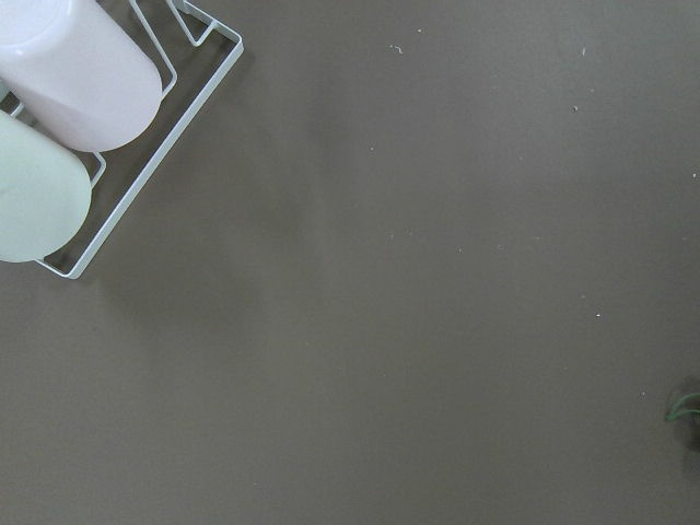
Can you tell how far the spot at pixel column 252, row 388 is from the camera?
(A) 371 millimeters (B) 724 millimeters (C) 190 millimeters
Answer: (A)
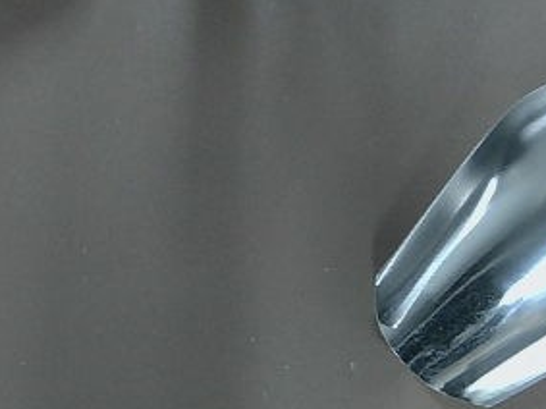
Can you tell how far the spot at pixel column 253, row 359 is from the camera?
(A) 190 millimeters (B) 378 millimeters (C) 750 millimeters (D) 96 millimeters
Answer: (B)
